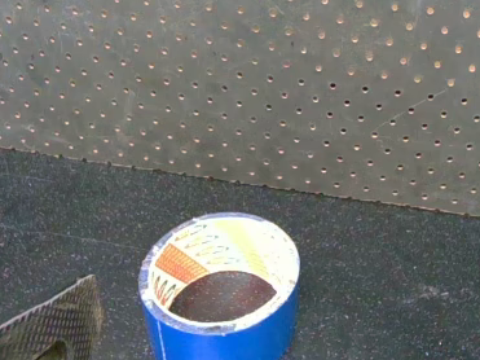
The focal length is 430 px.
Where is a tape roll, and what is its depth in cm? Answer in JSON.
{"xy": [220, 267], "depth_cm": 29.1}
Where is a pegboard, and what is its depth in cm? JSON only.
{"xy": [453, 65], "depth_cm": 31.6}
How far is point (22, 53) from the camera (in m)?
0.38
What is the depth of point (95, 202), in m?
0.36
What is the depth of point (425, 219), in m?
0.36
